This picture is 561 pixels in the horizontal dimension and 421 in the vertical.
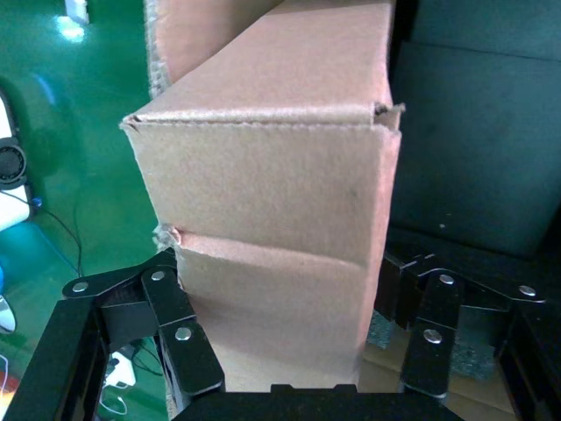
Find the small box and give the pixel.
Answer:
[276,237]

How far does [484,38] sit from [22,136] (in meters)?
1.660

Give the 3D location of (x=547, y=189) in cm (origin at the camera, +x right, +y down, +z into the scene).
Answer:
(22.9, -1.8, 33.0)

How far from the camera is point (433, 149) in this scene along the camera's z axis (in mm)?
350

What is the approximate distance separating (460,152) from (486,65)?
73 millimetres

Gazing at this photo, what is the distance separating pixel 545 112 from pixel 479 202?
0.296 ft

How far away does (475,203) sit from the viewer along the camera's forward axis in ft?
1.173

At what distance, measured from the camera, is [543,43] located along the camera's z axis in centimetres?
28.4

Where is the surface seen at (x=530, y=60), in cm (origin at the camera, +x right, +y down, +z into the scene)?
(18.9, -11.4, 29.2)

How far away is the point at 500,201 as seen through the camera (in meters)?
0.348

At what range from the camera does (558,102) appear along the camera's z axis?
0.298m

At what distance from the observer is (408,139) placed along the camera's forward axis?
1.164ft

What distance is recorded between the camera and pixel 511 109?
31.2cm

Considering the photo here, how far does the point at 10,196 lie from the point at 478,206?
5.576 ft

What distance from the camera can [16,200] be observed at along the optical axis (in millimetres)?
1514
